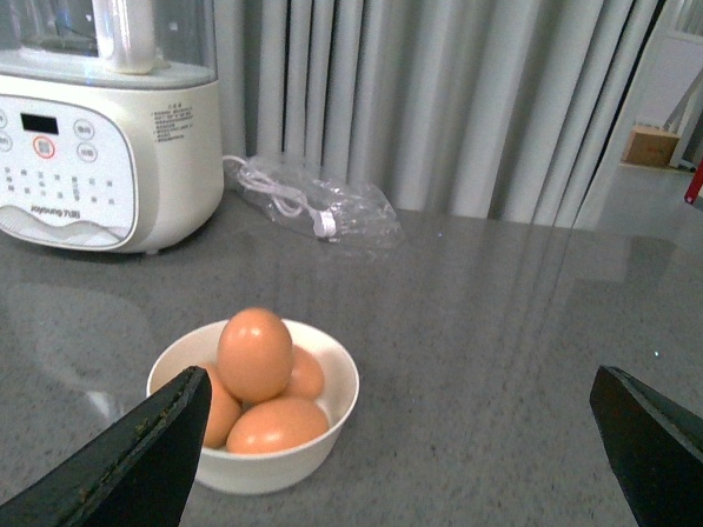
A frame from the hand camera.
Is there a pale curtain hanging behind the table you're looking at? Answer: Yes
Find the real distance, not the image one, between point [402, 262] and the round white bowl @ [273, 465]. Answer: About 34.3 centimetres.
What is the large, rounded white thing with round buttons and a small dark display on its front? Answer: A kitchen appliance
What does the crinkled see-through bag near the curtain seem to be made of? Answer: Clear plastic
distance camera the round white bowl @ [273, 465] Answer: About 22.5 centimetres.
